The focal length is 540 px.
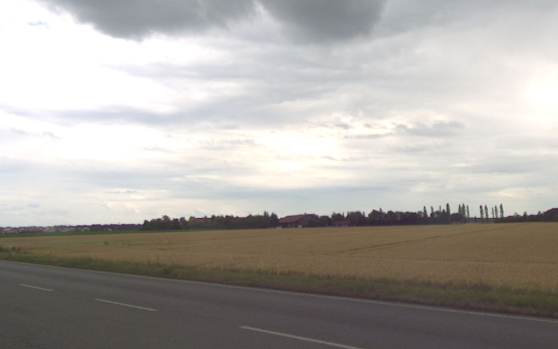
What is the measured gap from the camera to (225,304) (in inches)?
472

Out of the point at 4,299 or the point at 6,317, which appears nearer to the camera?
the point at 6,317

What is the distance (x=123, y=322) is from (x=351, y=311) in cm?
409

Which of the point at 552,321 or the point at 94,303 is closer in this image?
the point at 552,321

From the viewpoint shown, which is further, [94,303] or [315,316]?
[94,303]

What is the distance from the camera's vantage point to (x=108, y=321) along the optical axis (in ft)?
32.3

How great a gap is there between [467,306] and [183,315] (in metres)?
5.50

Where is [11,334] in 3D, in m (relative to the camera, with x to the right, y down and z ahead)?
(-4.03, 2.40, 8.92)

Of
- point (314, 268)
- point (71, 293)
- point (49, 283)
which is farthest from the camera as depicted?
point (314, 268)

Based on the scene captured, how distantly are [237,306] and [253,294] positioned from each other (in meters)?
2.48

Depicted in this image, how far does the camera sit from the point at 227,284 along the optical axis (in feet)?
55.0

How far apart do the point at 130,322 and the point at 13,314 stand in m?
2.80

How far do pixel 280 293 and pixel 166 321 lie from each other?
489 cm

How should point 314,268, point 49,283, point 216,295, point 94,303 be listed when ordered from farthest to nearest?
point 314,268, point 49,283, point 216,295, point 94,303

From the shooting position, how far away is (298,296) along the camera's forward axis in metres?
13.2

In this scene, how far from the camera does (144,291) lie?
612 inches

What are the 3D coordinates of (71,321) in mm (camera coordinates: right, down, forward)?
(-3581, 2520, 10040)

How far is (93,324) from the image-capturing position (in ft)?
31.9

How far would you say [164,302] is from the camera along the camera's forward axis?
1260 centimetres

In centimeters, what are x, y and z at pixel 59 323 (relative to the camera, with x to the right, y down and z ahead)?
(-375, 253, 997)

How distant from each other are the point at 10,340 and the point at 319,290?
7.16 metres

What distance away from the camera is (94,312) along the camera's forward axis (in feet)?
37.4

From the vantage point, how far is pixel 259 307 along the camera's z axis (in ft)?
36.9
